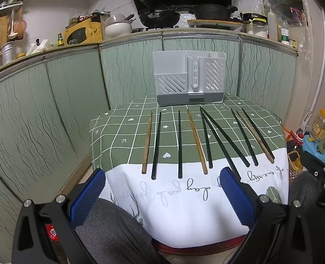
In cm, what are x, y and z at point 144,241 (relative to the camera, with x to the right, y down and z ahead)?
(-2.9, 18.1, 17.4)

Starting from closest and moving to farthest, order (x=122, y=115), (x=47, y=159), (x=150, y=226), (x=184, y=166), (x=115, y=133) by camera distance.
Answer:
1. (x=150, y=226)
2. (x=184, y=166)
3. (x=115, y=133)
4. (x=122, y=115)
5. (x=47, y=159)

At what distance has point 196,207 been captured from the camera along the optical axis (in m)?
0.17

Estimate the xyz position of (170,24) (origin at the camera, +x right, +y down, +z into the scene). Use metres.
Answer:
(0.062, -0.827, 0.835)

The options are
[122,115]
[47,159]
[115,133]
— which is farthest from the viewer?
[47,159]

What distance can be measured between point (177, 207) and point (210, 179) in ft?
0.24

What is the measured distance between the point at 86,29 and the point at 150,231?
1.37m

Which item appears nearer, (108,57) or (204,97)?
(204,97)

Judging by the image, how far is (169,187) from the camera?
0.662 feet

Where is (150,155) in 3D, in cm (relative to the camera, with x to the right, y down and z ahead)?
(-2.3, 4.5, 27.0)

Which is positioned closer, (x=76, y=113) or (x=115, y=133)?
(x=115, y=133)

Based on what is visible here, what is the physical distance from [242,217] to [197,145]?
0.713 feet

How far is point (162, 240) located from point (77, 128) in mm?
768

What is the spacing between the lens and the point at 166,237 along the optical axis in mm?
152

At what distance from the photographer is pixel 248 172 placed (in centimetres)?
20.8

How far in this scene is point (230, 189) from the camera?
87mm

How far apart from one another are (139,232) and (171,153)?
0.536 feet

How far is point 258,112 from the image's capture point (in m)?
0.39

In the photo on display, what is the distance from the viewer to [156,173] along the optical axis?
0.751 ft

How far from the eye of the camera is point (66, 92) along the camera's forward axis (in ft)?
1.93

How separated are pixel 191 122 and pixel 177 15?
0.95 m

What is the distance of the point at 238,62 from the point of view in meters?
0.63

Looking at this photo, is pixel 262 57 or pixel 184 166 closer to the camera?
pixel 184 166
